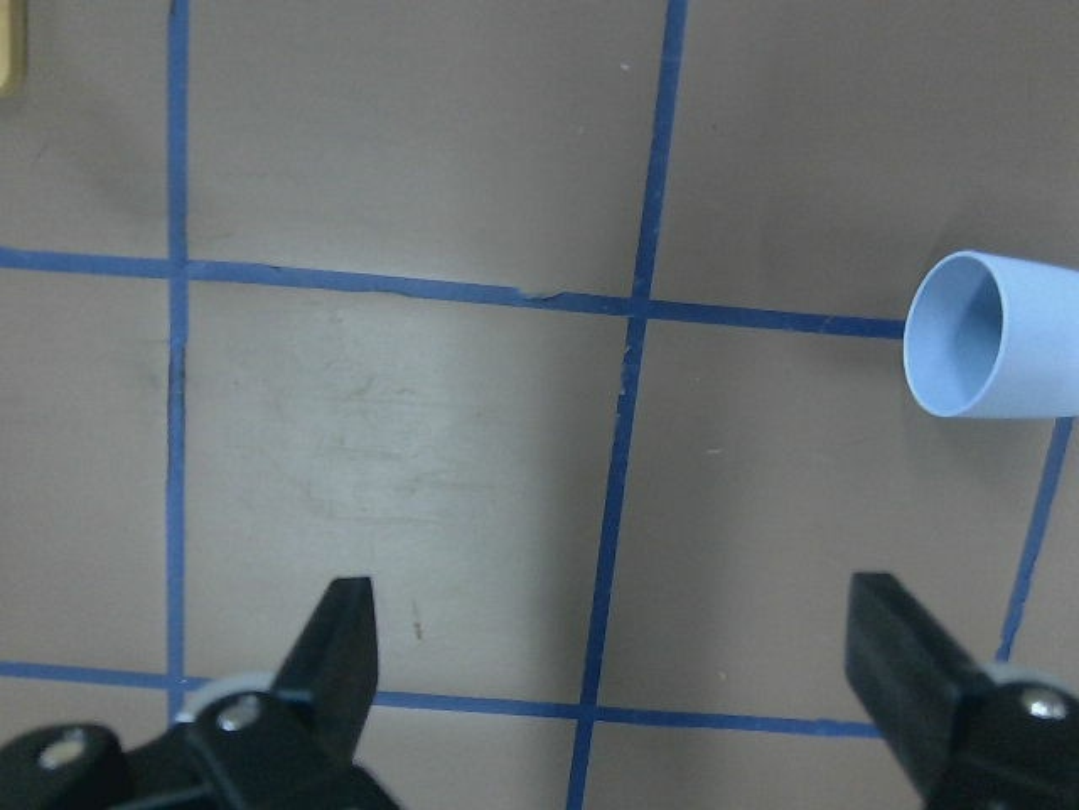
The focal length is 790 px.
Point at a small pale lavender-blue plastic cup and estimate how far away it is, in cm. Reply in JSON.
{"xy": [983, 307], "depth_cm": 39.5}
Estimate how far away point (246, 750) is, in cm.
9.3
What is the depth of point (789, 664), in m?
0.460
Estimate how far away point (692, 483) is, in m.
0.434
